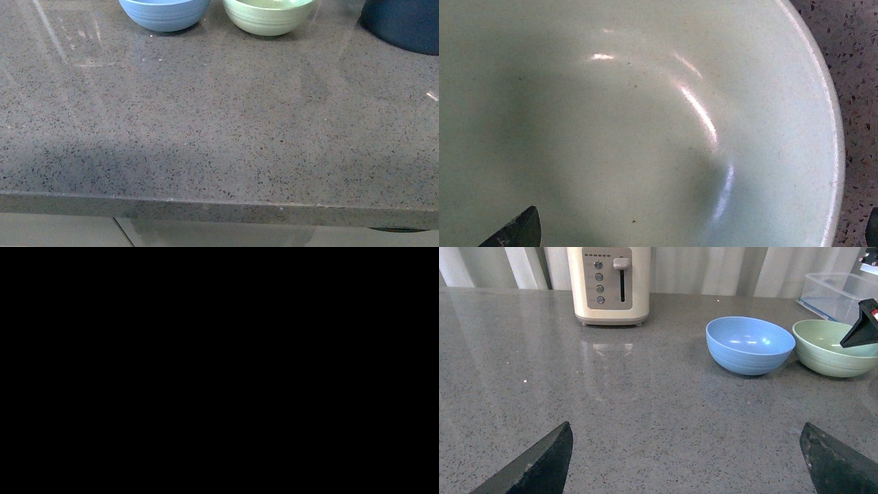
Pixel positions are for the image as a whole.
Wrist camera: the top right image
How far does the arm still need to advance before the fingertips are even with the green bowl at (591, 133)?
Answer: 0.058 meters
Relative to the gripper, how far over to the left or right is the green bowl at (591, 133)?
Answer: left: 0.035 meters
